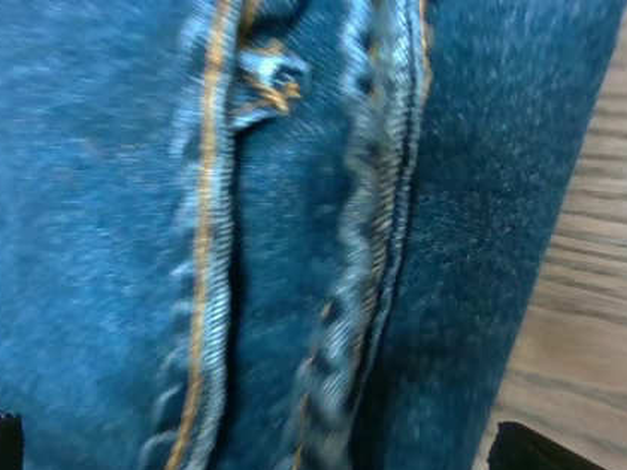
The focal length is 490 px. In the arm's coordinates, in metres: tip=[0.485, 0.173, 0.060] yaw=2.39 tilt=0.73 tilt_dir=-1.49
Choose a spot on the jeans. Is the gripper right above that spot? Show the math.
Jeans: at (241, 184)
Going straight down, the gripper lands at: (360, 387)
Offset right in the picture ≈ -0.043 m
Offset up in the picture ≈ 0.064 m
Picture right, in the arm's axes = (cos(yaw), sin(yaw)) = (cos(2.39), sin(2.39)) = (-0.731, 0.683)
Picture up, in the arm's axes = (-sin(yaw), cos(yaw)) = (-0.683, -0.731)
Move = offset right × picture right + offset up × picture up = -0.043 × (-0.731, 0.683) + 0.064 × (-0.683, -0.731) = (-0.012, -0.076) m
Goal = tip + move = (0.485, 0.173) + (-0.012, -0.076) = (0.473, 0.097) m
Distance to move = √((-0.012)² + (-0.076)²) = 0.077 m
Lined up (within 0.02 m)? 0.077 ≥ 0.02, so no
